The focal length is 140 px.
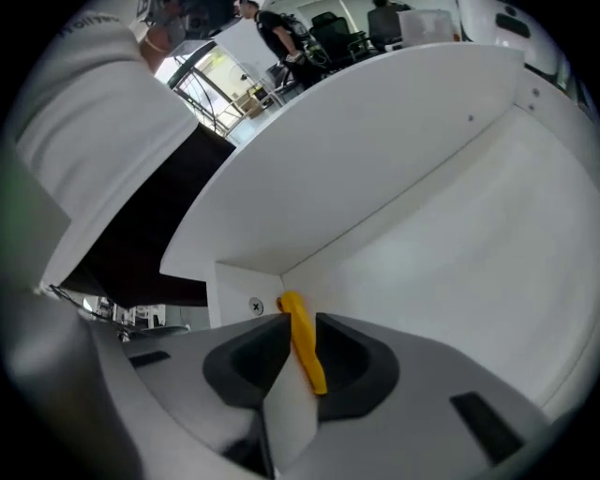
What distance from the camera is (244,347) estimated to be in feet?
0.19

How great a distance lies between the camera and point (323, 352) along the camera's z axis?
9.0 cm

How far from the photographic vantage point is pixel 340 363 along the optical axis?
74 mm

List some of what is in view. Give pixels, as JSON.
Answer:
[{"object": "drawer", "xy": [423, 234]}, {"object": "yellow screwdriver", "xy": [305, 345]}]
